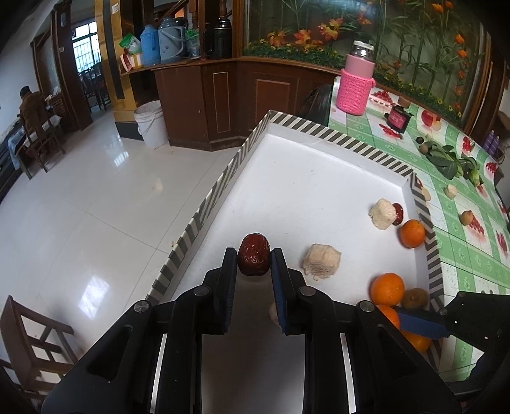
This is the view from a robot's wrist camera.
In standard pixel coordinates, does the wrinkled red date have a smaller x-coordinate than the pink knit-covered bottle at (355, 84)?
Yes
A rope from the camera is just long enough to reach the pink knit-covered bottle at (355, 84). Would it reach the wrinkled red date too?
Yes
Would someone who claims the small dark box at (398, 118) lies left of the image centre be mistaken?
Yes
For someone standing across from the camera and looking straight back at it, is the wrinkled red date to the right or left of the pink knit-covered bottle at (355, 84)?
Right
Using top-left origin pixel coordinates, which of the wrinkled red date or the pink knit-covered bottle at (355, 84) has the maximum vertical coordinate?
The wrinkled red date
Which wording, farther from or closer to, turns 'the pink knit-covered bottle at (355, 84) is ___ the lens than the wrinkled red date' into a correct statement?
Farther from
